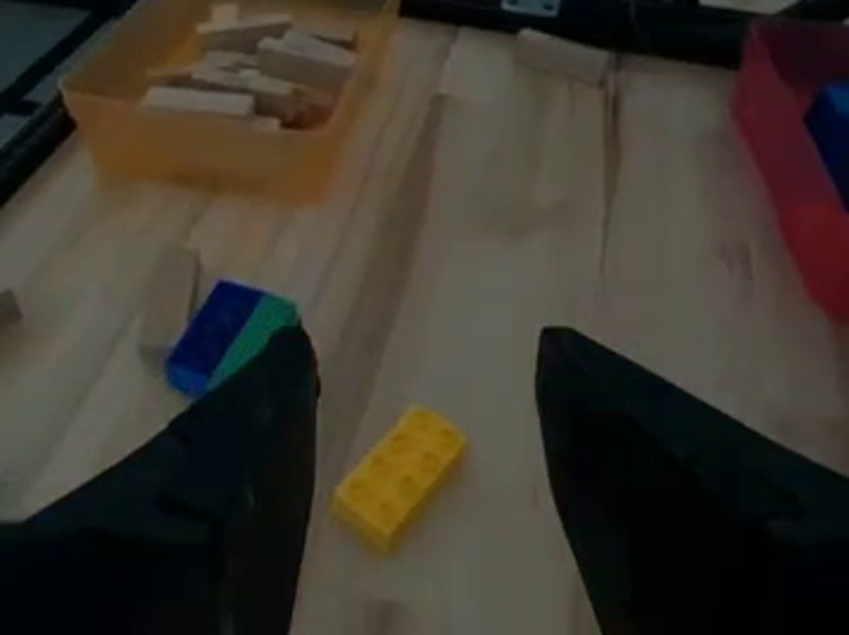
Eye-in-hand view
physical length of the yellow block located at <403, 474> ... 68 millimetres
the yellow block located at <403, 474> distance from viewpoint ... 354 millimetres
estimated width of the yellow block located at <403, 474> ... 35 millimetres
